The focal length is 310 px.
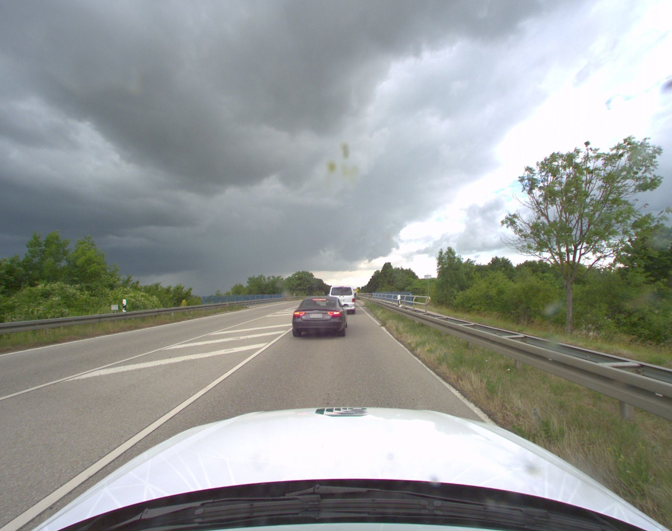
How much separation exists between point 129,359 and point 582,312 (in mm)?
14213

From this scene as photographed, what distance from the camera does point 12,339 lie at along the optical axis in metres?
9.23

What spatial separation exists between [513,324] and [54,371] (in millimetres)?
15425

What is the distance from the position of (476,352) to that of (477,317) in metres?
10.8

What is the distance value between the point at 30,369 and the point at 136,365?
2.07 meters

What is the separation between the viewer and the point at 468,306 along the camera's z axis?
19008 millimetres

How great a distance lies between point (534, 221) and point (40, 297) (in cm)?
2222

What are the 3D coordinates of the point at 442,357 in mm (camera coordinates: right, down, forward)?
(2129, 1823, 6109)

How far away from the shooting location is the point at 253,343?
9.40 m

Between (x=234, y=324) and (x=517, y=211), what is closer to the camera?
(x=517, y=211)

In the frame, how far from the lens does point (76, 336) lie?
1072cm

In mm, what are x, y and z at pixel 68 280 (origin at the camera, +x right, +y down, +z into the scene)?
(-15157, 875, 17758)

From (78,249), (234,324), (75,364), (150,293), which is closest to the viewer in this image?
(75,364)

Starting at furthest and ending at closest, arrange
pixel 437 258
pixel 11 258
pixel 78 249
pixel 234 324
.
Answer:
pixel 437 258
pixel 78 249
pixel 11 258
pixel 234 324

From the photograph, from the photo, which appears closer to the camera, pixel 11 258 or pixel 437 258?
pixel 11 258

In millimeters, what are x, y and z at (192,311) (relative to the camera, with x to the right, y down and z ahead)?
(-9782, 3158, 21253)

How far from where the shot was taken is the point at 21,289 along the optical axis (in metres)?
17.2

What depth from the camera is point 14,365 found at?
674 cm

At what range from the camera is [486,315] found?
17.0m

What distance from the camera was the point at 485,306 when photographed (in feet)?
59.8

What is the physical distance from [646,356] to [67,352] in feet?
45.3

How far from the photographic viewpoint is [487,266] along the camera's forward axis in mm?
78972

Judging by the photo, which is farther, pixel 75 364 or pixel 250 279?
pixel 250 279
